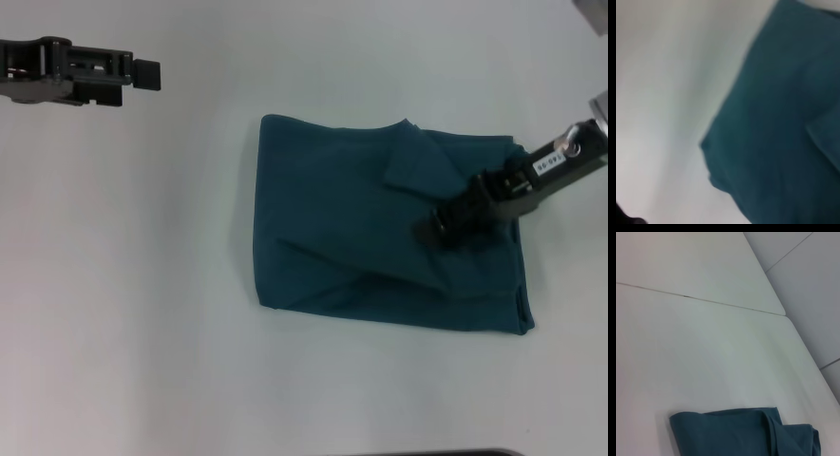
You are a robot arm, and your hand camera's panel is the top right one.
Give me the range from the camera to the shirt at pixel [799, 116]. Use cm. 26.6 centimeters
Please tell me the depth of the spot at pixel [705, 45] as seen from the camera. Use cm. 40.1 centimeters
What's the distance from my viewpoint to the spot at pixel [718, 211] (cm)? 33.0 centimeters
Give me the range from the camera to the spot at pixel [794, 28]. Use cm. 29.1 centimeters
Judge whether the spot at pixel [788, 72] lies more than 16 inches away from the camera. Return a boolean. False
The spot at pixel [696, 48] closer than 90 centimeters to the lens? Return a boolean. True
